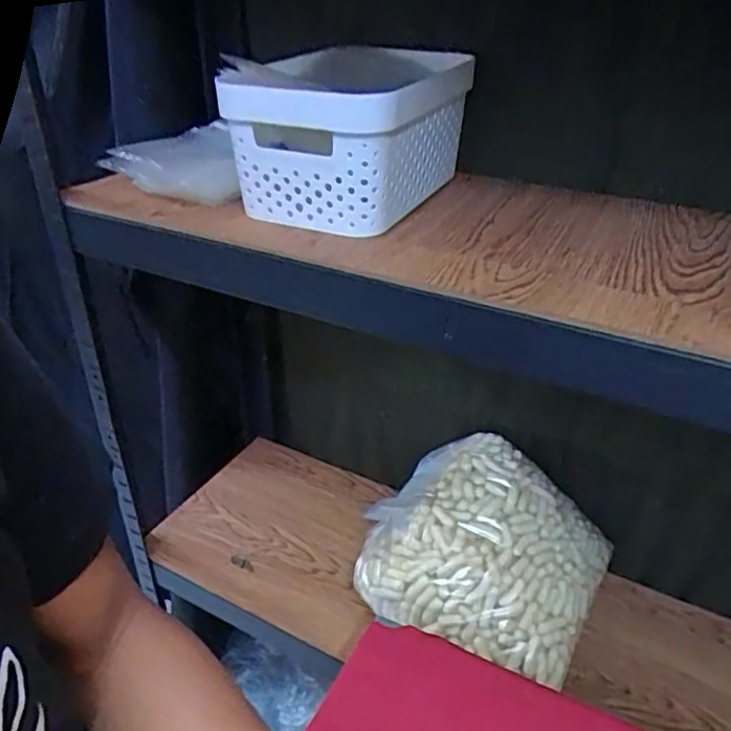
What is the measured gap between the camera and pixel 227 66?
1.855 ft

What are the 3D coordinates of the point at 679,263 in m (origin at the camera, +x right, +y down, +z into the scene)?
(0.259, -0.084, 0.529)

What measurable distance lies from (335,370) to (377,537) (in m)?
0.290

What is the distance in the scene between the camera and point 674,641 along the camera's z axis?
79.5cm

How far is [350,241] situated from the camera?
0.567 metres

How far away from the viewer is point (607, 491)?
0.805 meters

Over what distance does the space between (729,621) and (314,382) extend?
0.652 meters

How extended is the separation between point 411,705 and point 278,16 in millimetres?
693

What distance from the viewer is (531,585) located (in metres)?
0.680

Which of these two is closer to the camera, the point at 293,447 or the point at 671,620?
the point at 671,620

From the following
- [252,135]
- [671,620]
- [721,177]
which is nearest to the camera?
[252,135]

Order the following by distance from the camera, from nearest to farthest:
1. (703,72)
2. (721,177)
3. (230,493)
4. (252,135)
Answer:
(703,72)
(252,135)
(721,177)
(230,493)

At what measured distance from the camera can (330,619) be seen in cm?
80.7

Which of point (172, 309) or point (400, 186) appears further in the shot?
point (172, 309)

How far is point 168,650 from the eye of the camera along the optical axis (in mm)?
350

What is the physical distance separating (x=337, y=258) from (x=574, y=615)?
0.466 meters

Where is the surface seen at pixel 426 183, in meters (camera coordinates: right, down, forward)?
(0.063, -0.186, 0.655)

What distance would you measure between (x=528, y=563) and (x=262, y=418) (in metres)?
0.547

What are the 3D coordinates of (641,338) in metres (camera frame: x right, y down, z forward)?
(0.180, -0.017, 0.417)

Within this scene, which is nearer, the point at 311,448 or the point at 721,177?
the point at 721,177

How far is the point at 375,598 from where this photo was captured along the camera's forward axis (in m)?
0.716

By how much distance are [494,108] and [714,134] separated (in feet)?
0.686

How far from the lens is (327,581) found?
0.866m
